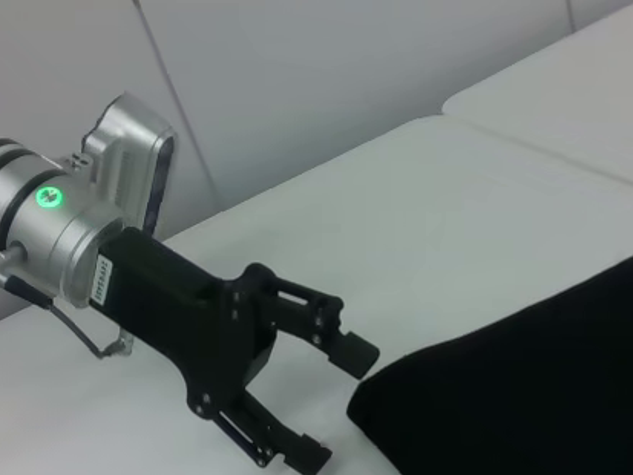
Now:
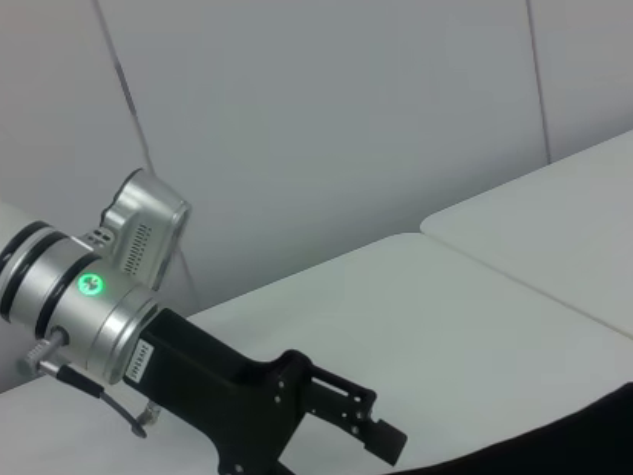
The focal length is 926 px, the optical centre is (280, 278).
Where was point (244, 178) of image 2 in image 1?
[255, 71]
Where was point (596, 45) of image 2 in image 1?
out of view
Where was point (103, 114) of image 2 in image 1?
[104, 13]
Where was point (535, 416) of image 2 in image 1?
[562, 281]
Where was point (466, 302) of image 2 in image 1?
[489, 177]
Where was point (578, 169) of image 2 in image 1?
[603, 33]
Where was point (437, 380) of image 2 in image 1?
[461, 256]
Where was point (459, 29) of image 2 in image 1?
out of view
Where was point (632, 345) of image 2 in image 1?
out of view
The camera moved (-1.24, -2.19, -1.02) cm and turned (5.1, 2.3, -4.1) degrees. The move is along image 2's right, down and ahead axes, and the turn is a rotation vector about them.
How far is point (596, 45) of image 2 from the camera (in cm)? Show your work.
Match in image 1: out of view, so can't triangulate
Depth by eye ≈ 95.2 cm
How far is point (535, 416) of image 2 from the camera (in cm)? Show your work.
Match in image 1: (562, 281)
Lens distortion: small
With the camera's turn undone = (562, 281) rotated by (-5.1, -2.3, 4.1) degrees = (519, 382)
Disparity in y = 382 − 416 = -34 px
Pixels from centre = 382 − 278 = 104 px
Depth = (focal length × move down − pixels from centre × move ahead) / disparity = (926 × (-2.19) − 104 × (-1.02)) / (-34) = (-2027.94 − (-106.08)) / (-34) = -1921.86 / (-34) = 56.5 cm
